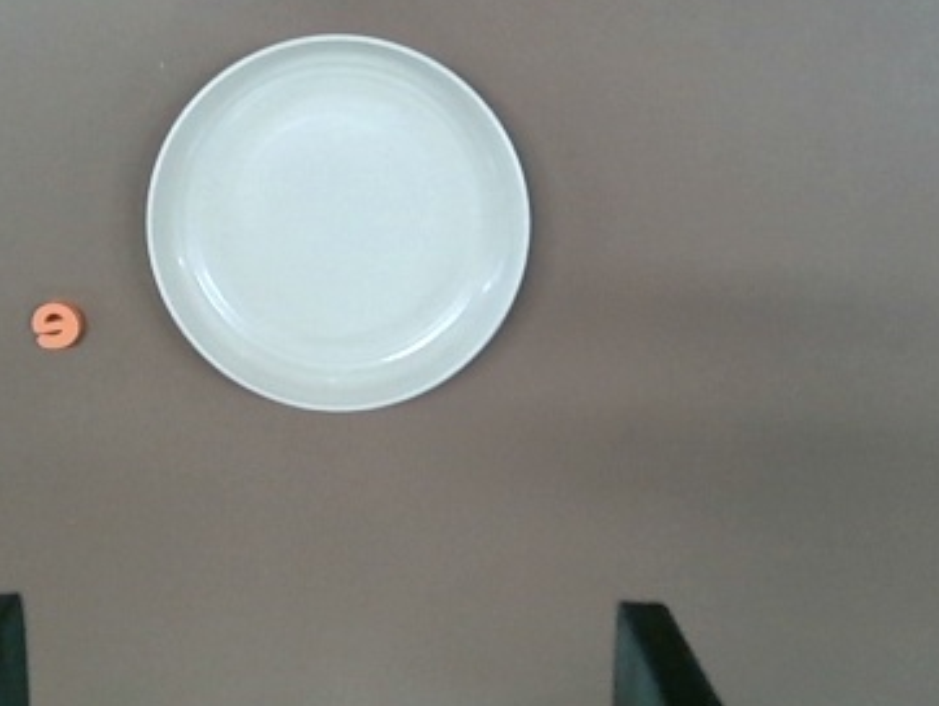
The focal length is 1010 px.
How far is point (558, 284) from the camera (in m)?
0.554
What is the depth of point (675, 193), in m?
0.544
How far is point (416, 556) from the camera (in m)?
0.586
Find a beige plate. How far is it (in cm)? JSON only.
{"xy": [338, 221], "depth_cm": 54.1}
